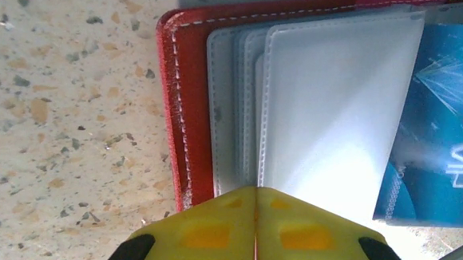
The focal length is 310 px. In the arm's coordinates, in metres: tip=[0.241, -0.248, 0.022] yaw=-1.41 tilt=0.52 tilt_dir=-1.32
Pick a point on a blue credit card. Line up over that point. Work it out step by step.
Blue credit card: pixel (451, 138)
Where the gripper would land: (237, 179)
Offset right in the picture ≈ 0.076 m
Offset up in the picture ≈ 0.006 m
Picture right, in the arm's axes = (cos(yaw), sin(yaw)) = (cos(-1.41), sin(-1.41)) = (0.160, -0.987)
Picture up, in the arm's axes = (-sin(yaw), cos(yaw)) = (0.987, 0.160)
Move = offset right × picture right + offset up × picture up = 0.076 × (0.160, -0.987) + 0.006 × (0.987, 0.160) = (0.018, -0.074) m
Target = tip + move = (0.241, -0.248) + (0.018, -0.074) = (0.259, -0.322) m
Length of the move = √(0.018² + (-0.074)²) = 0.076 m
Lined up already (within 0.02 m)? 0.076 ≥ 0.02, so no
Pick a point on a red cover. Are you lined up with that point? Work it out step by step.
Red cover: pixel (191, 122)
Where the gripper would land: (237, 179)
Offset right in the picture ≈ -0.016 m
Offset up in the picture ≈ 0.029 m
Picture right, in the arm's axes = (cos(yaw), sin(yaw)) = (cos(-1.41), sin(-1.41)) = (0.160, -0.987)
Picture up, in the arm's axes = (-sin(yaw), cos(yaw)) = (0.987, 0.160)
Move = offset right × picture right + offset up × picture up = -0.016 × (0.160, -0.987) + 0.029 × (0.987, 0.160) = (0.026, 0.020) m
Target = tip + move = (0.241, -0.248) + (0.026, 0.020) = (0.267, -0.228) m
Length of the move = √(0.026² + 0.020²) = 0.033 m
Lined up (within 0.02 m)? 0.033 ≥ 0.02, so no
